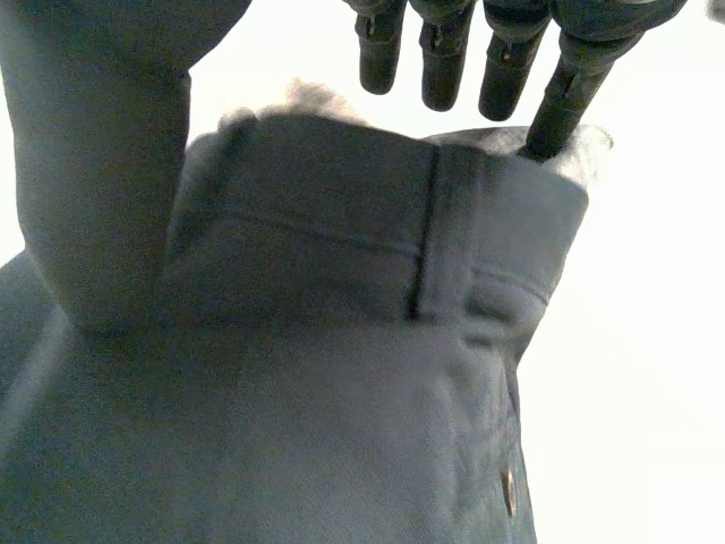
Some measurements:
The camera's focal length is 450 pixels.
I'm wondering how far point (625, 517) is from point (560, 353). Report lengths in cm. Roughly 23 cm.
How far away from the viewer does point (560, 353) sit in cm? Looks like 68 cm.
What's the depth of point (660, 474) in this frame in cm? Depth: 54 cm.
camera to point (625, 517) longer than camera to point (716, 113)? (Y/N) N
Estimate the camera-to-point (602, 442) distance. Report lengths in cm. About 60 cm.
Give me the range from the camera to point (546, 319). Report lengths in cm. Depth: 72 cm.
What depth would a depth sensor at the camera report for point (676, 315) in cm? About 60 cm.
